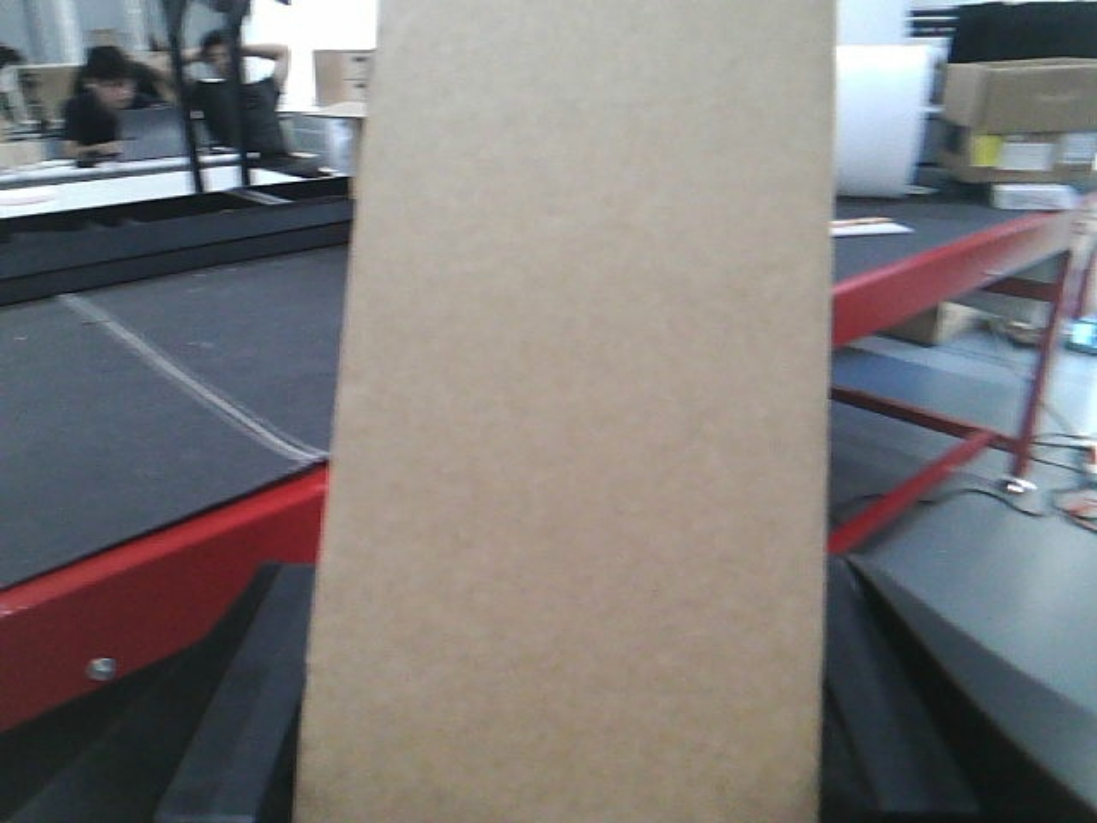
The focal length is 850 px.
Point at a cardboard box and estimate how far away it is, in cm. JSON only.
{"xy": [583, 379], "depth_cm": 8.3}
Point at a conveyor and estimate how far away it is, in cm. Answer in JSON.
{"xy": [156, 414], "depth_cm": 87.7}
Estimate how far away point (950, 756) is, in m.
0.076
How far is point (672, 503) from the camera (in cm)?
8.2
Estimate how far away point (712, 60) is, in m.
0.088
